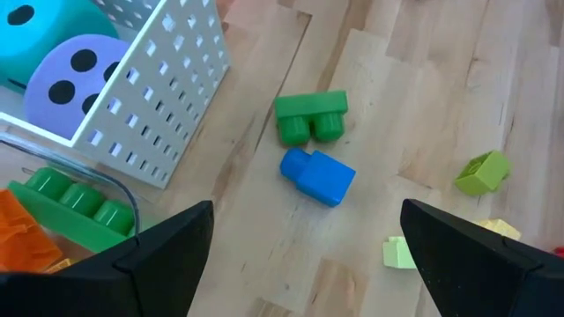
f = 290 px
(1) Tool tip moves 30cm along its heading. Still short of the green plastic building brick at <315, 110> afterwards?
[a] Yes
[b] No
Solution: b
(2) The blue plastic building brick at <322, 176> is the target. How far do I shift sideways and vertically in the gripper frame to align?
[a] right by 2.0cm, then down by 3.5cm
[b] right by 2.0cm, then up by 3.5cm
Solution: a
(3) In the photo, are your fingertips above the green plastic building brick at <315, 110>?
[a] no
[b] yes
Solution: a
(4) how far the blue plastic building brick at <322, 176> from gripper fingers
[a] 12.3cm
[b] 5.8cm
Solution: a
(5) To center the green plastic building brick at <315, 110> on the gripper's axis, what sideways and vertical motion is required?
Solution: right by 1.7cm, then up by 1.2cm
